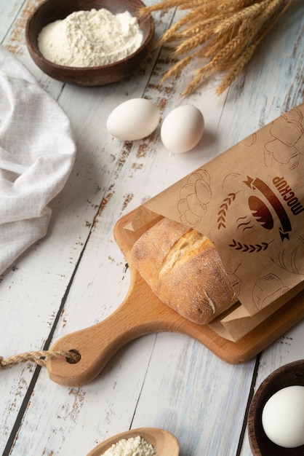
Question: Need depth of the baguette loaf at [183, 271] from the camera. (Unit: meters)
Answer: 0.773 meters

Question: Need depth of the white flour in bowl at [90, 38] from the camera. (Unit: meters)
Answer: 0.958 meters

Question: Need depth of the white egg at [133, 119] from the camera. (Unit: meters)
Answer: 0.898 meters

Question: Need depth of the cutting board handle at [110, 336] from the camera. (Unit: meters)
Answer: 0.790 meters

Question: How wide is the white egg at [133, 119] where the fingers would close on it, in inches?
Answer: 1.7 inches

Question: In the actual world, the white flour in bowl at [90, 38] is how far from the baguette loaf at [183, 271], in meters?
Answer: 0.326 meters

